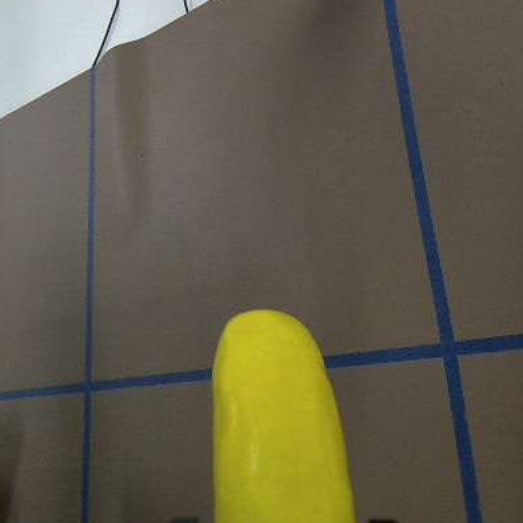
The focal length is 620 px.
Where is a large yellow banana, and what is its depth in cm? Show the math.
Position in the image: (279, 452)
Opposite edges: (214, 427), (339, 424)
Apparent size = sqrt((339 - 214)**2 + (427 - 424)**2) = 125 px
Real size ~ 3.4 cm
Distance from the camera = focal length * real size / apparent size = 620 * 3.4 / 125 = 16.9 cm
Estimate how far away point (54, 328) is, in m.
0.738
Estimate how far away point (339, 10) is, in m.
0.569
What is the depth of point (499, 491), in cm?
40.6
